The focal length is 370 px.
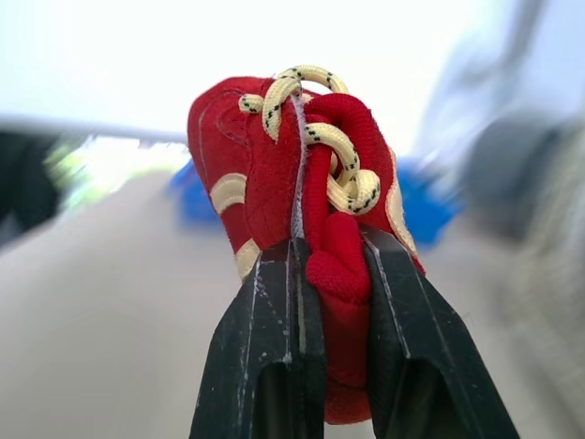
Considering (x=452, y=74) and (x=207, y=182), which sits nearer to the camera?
(x=207, y=182)

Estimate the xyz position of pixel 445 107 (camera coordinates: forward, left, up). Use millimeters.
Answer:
(548, -226, 165)

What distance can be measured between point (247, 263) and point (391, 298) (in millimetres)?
57

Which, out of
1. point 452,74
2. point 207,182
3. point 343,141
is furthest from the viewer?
point 452,74

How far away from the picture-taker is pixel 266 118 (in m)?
0.091

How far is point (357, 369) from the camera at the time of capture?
69 mm

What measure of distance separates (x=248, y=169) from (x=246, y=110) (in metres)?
0.016

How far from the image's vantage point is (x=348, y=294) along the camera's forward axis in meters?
0.064

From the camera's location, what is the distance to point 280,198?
0.089 m

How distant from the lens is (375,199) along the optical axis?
3.52 inches

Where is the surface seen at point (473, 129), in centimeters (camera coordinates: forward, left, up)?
(53.6, -26.3, 13.0)

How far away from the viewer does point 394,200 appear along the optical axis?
9.8 centimetres

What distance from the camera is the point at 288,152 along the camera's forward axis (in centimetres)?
8.6

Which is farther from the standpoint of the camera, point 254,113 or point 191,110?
point 191,110

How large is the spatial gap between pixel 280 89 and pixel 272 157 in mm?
17

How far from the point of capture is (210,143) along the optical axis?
118mm

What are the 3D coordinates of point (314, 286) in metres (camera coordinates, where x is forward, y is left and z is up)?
(0.067, -0.004, -0.012)

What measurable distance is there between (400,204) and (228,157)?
0.168 feet

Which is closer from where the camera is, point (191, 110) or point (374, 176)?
point (374, 176)

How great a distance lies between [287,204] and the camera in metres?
0.088

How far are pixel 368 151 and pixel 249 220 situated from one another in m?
0.036

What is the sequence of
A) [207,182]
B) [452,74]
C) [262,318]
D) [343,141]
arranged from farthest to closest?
[452,74] > [207,182] > [343,141] > [262,318]
